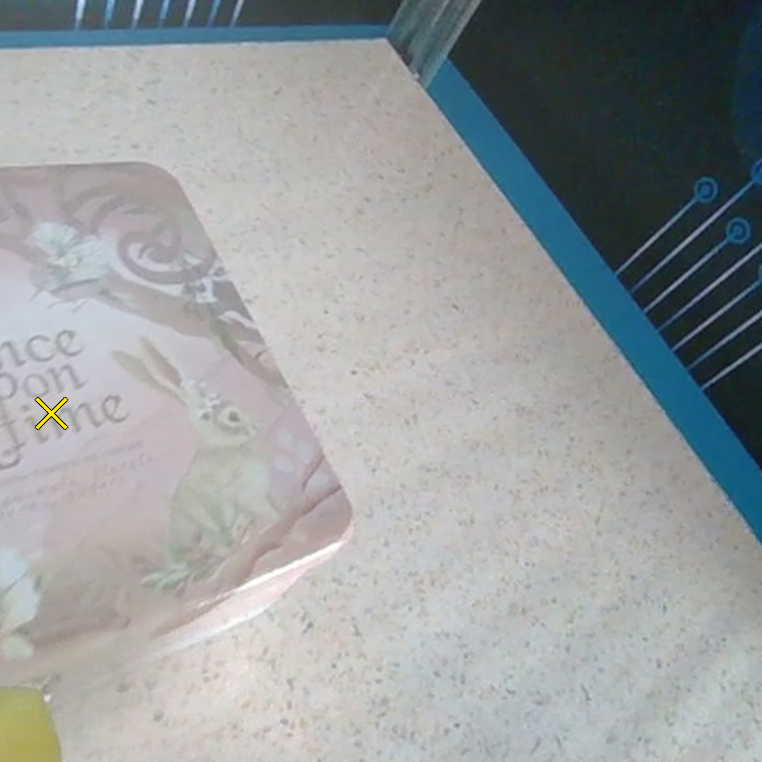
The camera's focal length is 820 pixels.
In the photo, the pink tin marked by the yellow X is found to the left of the gripper.
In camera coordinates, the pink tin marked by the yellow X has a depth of 10.3 inches.
